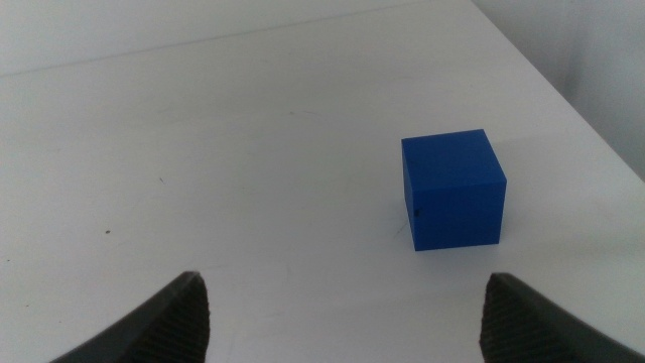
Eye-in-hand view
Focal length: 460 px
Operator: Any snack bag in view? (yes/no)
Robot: no
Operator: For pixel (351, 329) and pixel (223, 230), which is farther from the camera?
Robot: pixel (223, 230)
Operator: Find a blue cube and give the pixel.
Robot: (453, 189)
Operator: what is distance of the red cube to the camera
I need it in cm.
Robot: not found
